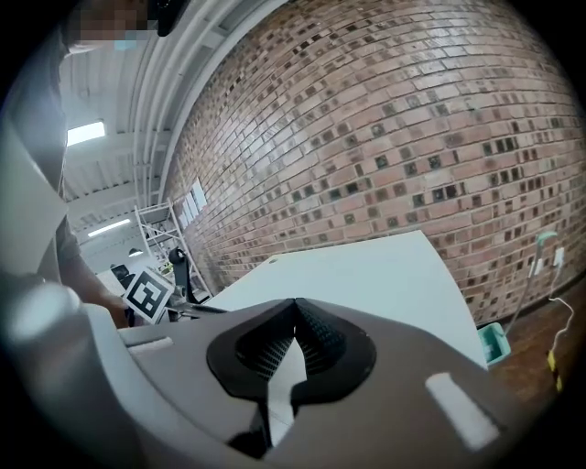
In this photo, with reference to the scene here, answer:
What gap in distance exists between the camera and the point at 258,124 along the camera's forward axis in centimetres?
64.7

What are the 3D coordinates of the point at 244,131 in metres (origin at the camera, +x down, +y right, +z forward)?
(-0.610, -0.305, 0.709)

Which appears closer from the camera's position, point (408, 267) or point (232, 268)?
point (408, 267)

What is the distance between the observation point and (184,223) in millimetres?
1808

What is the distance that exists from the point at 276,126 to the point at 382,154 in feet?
1.71

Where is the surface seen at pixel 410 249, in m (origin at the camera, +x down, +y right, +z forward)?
(0.056, 0.355, 0.349)

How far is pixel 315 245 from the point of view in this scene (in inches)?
28.13

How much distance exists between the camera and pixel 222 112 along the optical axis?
0.76 m

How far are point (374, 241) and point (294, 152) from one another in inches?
21.16

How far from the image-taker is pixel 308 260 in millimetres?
604

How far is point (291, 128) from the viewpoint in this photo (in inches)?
22.47

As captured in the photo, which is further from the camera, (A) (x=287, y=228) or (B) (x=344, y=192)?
(A) (x=287, y=228)

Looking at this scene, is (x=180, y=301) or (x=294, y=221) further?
(x=294, y=221)

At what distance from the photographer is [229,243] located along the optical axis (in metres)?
1.18

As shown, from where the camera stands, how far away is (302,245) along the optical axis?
0.76 metres

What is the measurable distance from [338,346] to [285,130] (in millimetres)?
771

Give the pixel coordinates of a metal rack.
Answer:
(166, 230)

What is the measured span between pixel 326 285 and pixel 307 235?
1.202 ft
